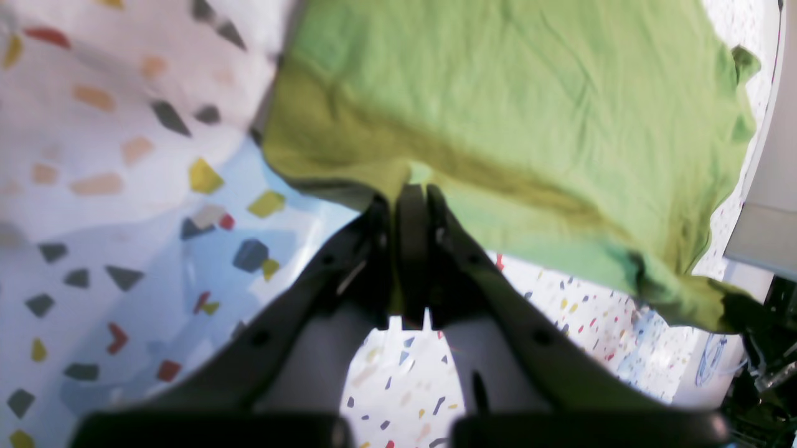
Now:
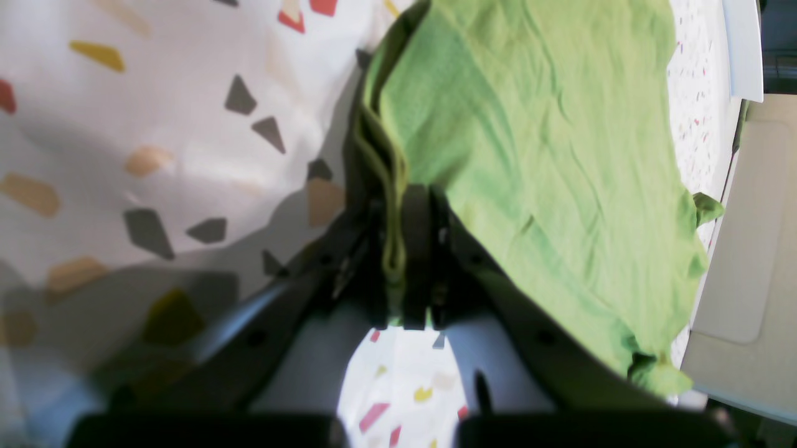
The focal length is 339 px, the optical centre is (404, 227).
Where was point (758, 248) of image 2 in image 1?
out of view
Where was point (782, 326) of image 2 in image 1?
out of view
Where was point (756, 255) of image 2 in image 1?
out of view
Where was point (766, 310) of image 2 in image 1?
out of view
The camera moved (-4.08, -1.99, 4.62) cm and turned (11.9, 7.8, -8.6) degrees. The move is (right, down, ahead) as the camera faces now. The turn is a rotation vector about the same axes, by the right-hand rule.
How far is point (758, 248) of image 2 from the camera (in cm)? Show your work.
Same point in image 1: out of view, so can't triangulate
Depth ≈ 66.1 cm
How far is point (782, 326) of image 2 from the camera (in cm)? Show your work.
Same point in image 1: out of view, so can't triangulate
Depth ≈ 59.8 cm
